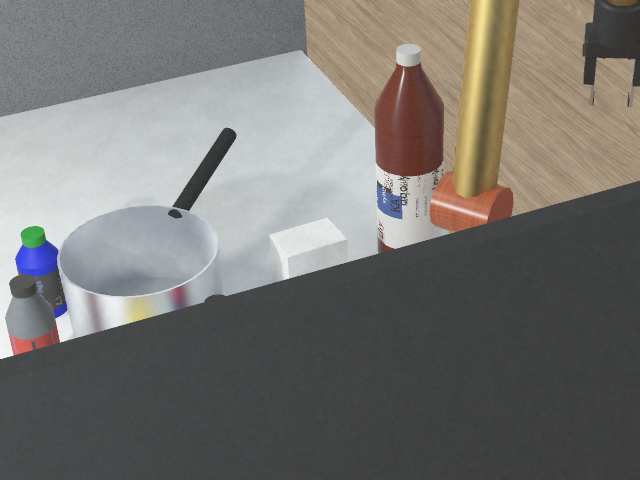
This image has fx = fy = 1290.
[request] Compare the pot @ (143, 258) with the surface at (432, 301): which one is closer to the camera?
[reply] The surface at (432, 301)
[request] Could you work out the distance between the pot @ (143, 258) and the surface at (489, 32)? A rough figure will do. Say it as you would aloud.
[reply] Fifty-eight centimetres
[request] Please report the distance between the lens and the bottle @ (407, 153). A rough figure will do. Say it as you would aloud.
[reply] One hundred sixty-two centimetres
